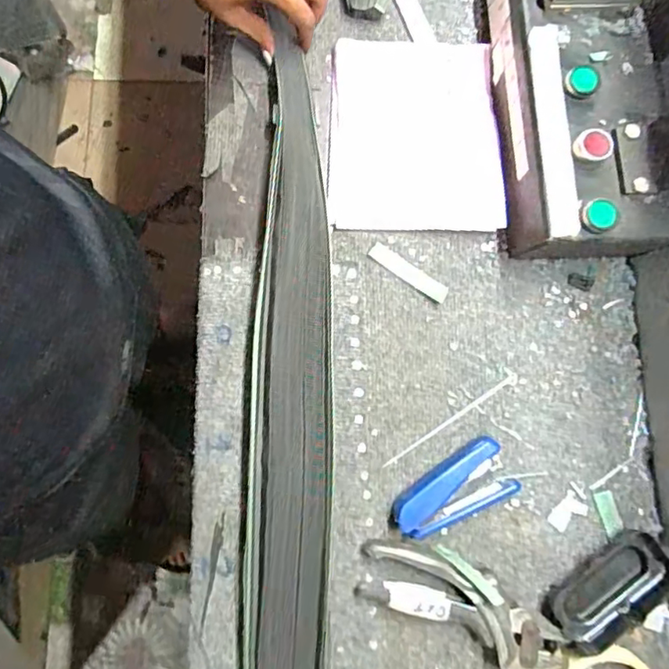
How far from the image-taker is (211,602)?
0.55m

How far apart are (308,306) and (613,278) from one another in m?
0.30

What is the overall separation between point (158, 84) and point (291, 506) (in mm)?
1241

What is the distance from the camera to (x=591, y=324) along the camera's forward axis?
59.4 centimetres

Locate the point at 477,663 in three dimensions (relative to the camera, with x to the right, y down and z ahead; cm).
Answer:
(11.6, 27.1, 56.9)

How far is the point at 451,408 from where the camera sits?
57.9cm

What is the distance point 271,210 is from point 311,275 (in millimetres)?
75

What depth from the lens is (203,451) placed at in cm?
54.9

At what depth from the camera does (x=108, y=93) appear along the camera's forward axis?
1.42 m

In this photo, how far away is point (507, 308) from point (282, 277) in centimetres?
21.9

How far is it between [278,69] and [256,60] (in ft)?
0.10

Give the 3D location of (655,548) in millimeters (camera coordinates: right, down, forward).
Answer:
(272, 177, 582)

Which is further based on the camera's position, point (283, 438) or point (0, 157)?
point (283, 438)

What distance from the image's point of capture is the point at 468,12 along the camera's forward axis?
0.60 metres

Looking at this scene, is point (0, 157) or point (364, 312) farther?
point (364, 312)

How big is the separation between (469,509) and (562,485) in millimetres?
91

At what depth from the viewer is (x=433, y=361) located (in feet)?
1.90

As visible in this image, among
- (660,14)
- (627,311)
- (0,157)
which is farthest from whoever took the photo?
(627,311)

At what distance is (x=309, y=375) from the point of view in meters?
0.56

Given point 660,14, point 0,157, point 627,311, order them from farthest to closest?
point 627,311, point 660,14, point 0,157

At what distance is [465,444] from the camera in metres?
0.58

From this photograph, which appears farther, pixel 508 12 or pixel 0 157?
pixel 508 12

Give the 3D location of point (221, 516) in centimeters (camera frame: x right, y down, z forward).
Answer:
(-10.5, 15.8, 55.0)
